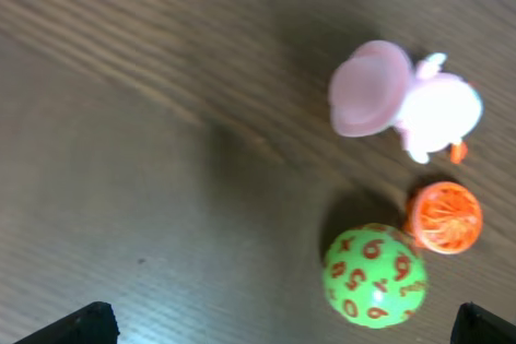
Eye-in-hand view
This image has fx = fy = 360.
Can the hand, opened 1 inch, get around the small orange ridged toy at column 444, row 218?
No
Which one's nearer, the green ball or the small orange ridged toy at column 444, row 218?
green ball
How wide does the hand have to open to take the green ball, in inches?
2.4
